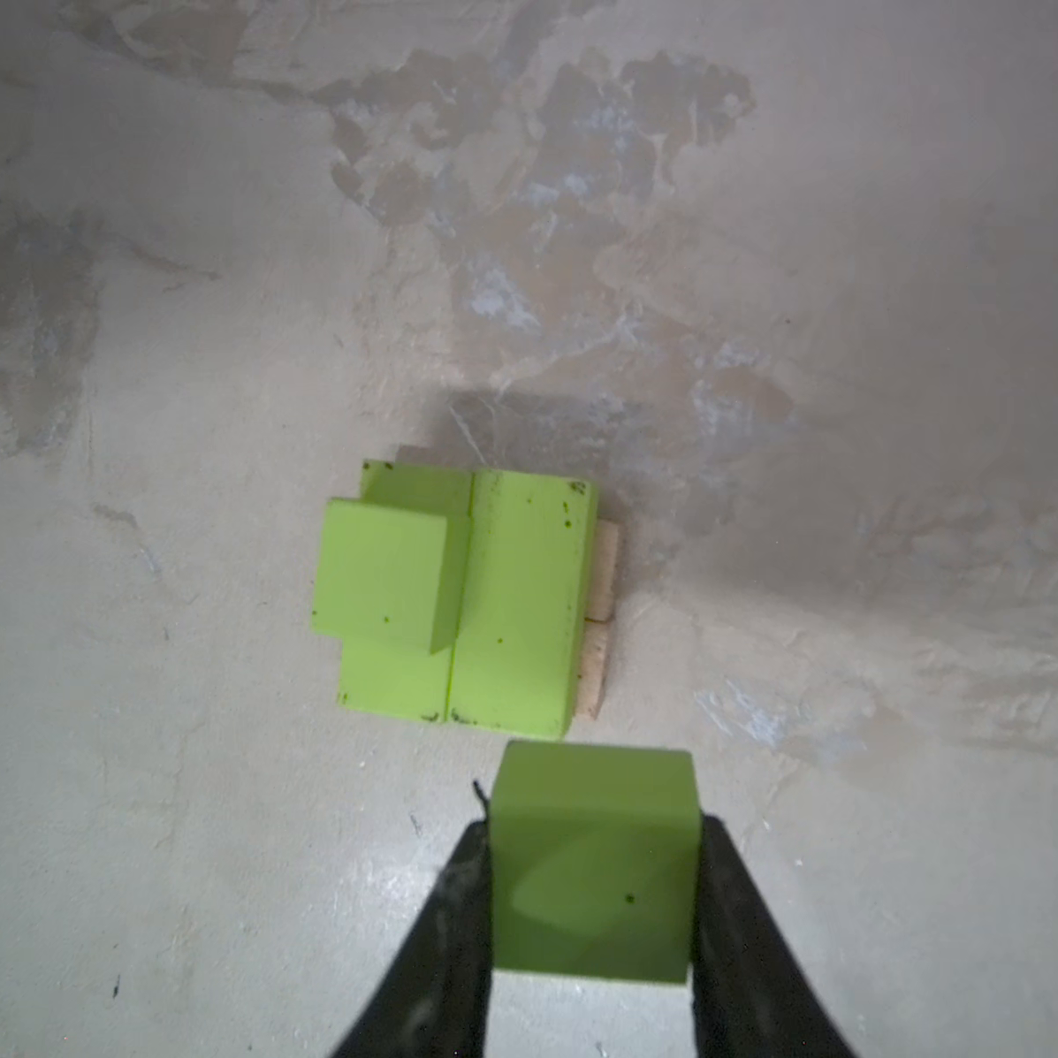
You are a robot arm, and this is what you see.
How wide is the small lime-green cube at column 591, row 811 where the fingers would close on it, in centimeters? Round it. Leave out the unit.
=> 3
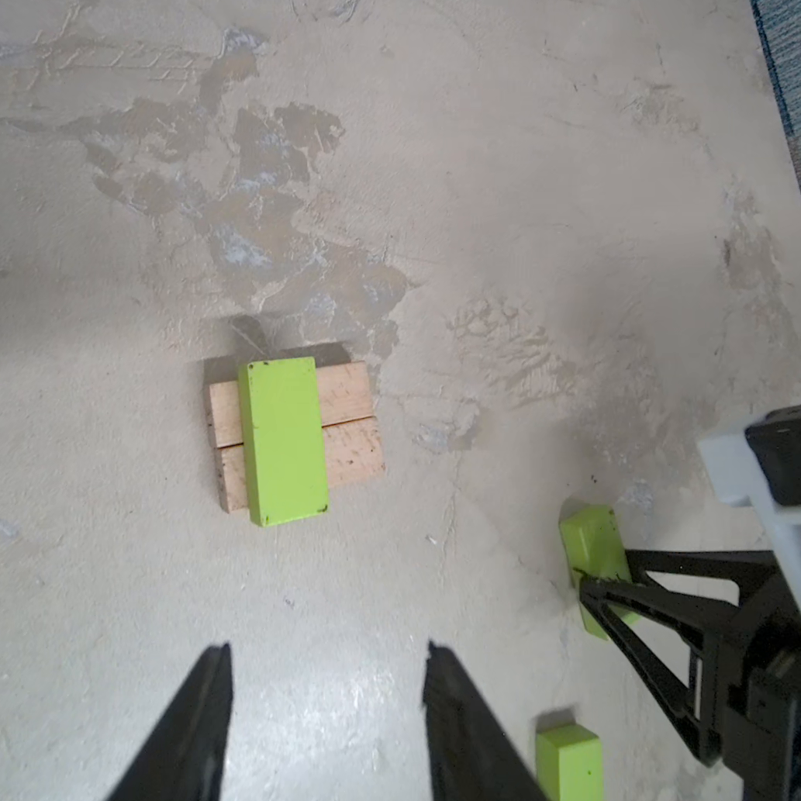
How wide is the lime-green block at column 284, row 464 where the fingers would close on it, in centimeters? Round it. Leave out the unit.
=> 3
